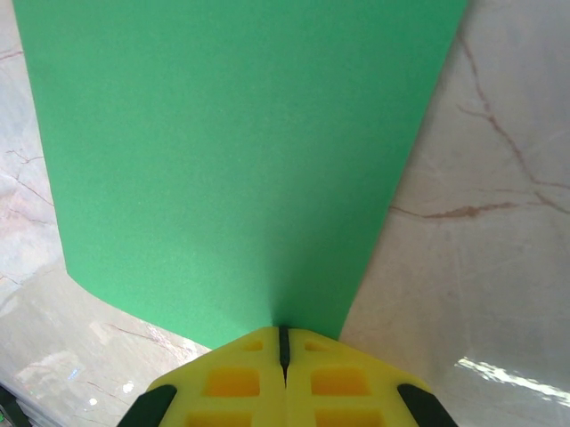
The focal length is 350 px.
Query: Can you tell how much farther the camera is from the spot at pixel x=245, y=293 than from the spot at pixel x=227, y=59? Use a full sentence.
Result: The front-to-back separation from the spot at pixel x=227, y=59 back to the spot at pixel x=245, y=293 is 2.8 cm.
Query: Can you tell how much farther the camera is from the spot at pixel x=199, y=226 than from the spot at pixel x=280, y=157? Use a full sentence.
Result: The front-to-back separation from the spot at pixel x=280, y=157 back to the spot at pixel x=199, y=226 is 2.0 cm.
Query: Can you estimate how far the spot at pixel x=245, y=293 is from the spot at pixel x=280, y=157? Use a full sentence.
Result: The 3D distance between the spot at pixel x=280, y=157 and the spot at pixel x=245, y=293 comes to 4.0 cm.
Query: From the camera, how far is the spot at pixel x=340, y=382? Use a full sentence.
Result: The spot at pixel x=340, y=382 appears at a camera distance of 7.2 cm.
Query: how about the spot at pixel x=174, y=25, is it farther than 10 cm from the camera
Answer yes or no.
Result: no
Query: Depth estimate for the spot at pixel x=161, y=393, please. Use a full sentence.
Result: The spot at pixel x=161, y=393 has a depth from the camera of 6.1 cm.
